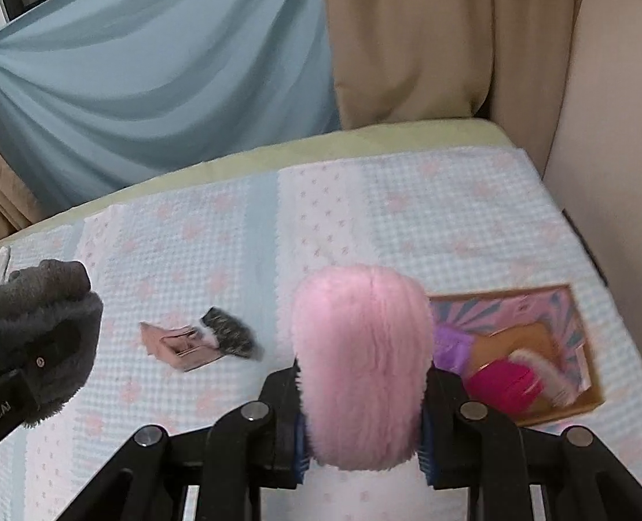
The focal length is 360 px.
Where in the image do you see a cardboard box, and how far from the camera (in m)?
[584,350], 0.327 m

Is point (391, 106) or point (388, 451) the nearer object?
point (388, 451)

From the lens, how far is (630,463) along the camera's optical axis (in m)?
0.283

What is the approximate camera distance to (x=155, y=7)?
0.695 m

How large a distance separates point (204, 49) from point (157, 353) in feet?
2.577

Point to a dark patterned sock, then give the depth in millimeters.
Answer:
(229, 332), 512 millimeters

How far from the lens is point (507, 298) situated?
396 mm

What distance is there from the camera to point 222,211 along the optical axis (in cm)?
73.2

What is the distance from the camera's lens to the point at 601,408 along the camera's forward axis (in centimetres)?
34.8

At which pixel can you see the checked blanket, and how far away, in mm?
(359,217), 647 mm

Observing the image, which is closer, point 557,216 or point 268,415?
point 268,415

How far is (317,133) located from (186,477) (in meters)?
1.091

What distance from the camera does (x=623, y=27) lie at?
1.195 ft

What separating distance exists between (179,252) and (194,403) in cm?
31.7

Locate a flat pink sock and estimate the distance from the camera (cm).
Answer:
[168, 344], 51.4 cm

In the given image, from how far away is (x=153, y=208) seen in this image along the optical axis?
784 mm

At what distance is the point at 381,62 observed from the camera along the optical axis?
0.693 metres

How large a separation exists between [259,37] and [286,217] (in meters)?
0.536

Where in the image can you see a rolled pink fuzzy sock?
(362, 368)

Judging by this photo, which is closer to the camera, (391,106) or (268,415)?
(268,415)

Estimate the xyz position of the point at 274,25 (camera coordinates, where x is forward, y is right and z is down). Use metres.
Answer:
(0.785, -0.139, -0.616)

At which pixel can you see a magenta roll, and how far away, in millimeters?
[505,379], 348 millimeters

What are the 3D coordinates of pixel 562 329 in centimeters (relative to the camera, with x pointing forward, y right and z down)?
(39.0, 31.9, 9.5)
